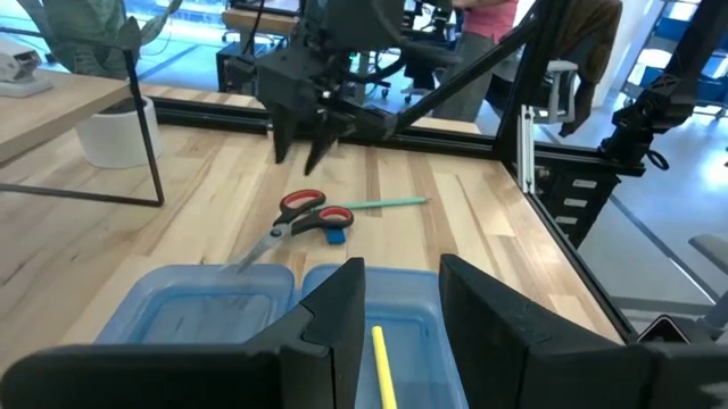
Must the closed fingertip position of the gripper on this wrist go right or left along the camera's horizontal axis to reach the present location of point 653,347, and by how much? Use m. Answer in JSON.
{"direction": "right", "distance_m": 0.018}

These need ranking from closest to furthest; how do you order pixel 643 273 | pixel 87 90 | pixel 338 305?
pixel 338 305, pixel 87 90, pixel 643 273

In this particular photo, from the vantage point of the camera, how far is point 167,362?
3.6cm

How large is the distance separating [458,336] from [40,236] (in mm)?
455

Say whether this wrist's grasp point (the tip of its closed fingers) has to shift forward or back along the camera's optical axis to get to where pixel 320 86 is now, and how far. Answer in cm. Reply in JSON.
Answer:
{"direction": "forward", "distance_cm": 21.2}

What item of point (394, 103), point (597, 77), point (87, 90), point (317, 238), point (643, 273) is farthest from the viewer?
point (394, 103)

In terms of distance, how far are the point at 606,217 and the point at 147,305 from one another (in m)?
2.516

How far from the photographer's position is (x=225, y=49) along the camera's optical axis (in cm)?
243.2

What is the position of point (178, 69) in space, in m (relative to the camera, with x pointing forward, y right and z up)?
(3.074, -1.595, 1.163)

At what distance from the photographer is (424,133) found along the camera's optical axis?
69.2 cm

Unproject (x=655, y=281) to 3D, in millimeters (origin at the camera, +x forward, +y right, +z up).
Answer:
(1756, 1387, -353)

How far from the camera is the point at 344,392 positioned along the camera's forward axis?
2.80 inches

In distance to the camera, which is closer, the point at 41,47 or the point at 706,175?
the point at 41,47

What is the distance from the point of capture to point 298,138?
642 millimetres

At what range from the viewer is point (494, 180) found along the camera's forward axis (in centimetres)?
61.2

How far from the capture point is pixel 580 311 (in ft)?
1.251

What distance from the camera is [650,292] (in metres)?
1.685

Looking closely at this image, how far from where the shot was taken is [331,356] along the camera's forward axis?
5.8 centimetres

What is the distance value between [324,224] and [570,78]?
2.221 meters

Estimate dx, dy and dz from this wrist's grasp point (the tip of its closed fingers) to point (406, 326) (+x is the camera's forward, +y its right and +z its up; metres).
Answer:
(0.229, 0.026, -0.090)

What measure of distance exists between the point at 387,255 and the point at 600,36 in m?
2.288

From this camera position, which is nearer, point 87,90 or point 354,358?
point 354,358

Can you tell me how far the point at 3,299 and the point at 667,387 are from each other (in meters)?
0.438

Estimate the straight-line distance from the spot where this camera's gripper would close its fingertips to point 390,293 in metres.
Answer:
0.253

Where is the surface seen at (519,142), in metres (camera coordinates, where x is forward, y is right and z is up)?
(0.619, 0.255, 0.110)

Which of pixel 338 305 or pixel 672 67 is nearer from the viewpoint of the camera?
pixel 338 305

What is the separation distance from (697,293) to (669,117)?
162.5 cm
